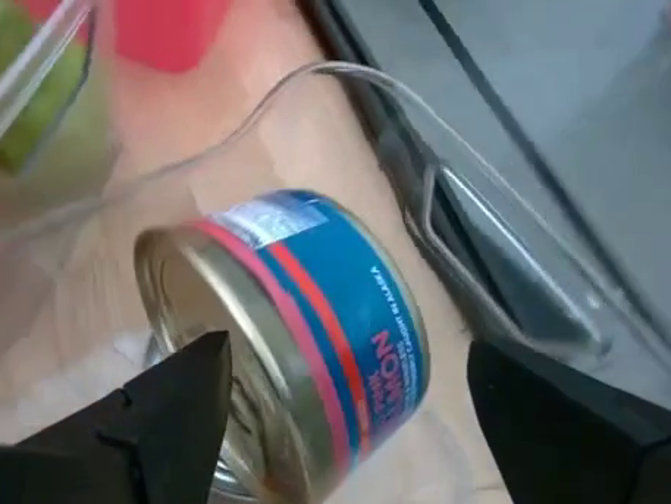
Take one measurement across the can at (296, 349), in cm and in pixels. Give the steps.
Physical size: about 6.9 cm
Edge pixels: (240, 204), (346, 475)
Apparent size = sqrt((346 - 240)^2 + (475 - 204)^2) = 291 px
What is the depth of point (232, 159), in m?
0.264
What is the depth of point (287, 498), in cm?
11.4
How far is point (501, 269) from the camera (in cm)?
24.4
